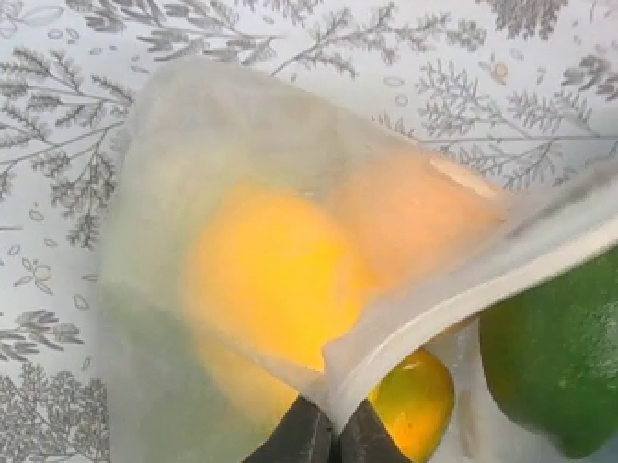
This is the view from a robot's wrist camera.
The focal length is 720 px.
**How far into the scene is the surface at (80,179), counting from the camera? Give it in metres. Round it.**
Around 0.38 metres.

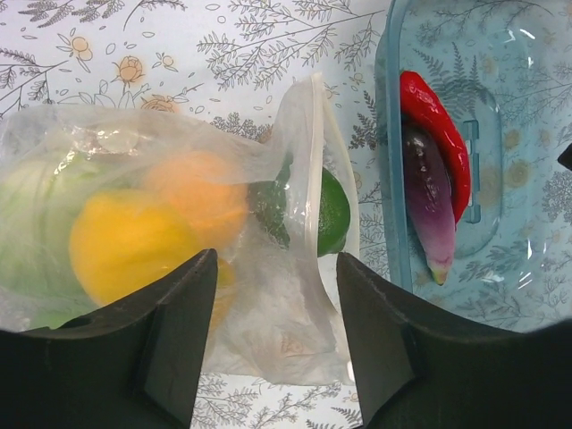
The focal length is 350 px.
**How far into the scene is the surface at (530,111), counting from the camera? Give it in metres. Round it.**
Around 0.37 metres.

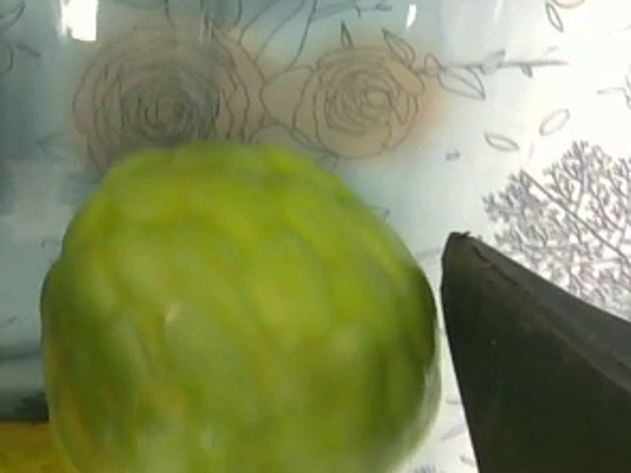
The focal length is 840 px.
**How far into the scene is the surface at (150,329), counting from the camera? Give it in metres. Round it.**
Around 0.12 metres.

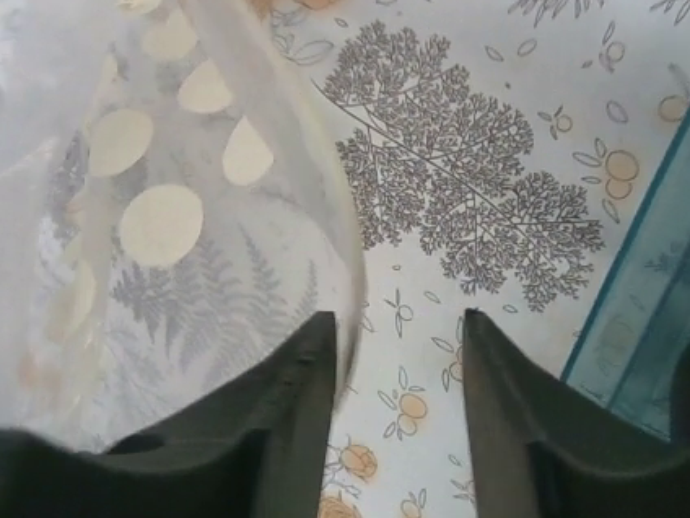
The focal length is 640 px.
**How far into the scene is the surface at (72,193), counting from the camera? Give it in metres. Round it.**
Around 0.38 metres.

